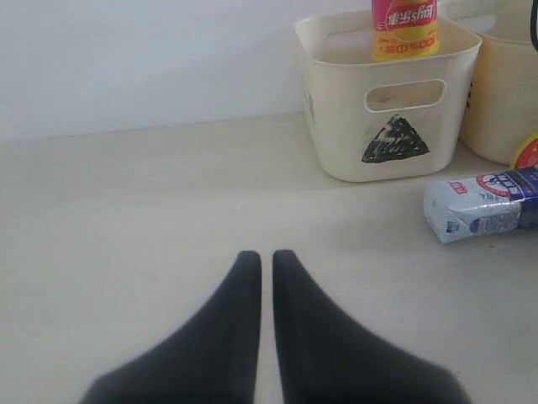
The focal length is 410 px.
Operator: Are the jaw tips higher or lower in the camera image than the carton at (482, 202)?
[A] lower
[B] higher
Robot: [A] lower
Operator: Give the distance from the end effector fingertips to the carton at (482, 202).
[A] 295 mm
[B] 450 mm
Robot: [A] 295 mm
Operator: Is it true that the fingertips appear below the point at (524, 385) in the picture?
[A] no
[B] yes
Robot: [A] no
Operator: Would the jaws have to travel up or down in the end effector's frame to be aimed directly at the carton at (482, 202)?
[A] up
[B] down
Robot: [B] down
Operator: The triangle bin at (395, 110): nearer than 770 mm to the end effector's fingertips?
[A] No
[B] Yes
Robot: [B] Yes
